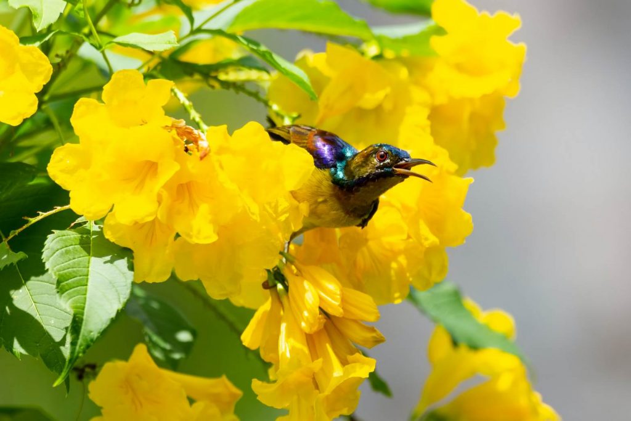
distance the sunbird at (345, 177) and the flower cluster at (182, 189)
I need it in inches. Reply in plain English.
As the crow flies, the sunbird at (345, 177) to the flower cluster at (182, 189) is 3.3 inches.
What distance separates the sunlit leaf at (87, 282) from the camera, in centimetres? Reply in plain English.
The estimated depth of the sunlit leaf at (87, 282) from the camera is 41.3 centimetres.
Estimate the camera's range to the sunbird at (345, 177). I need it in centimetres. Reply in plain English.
From the lens, the sunbird at (345, 177) is about 47.6 centimetres away.
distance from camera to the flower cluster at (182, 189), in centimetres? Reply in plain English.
Measured from the camera, the flower cluster at (182, 189) is 41.9 centimetres away.
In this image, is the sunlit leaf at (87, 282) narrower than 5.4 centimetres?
yep
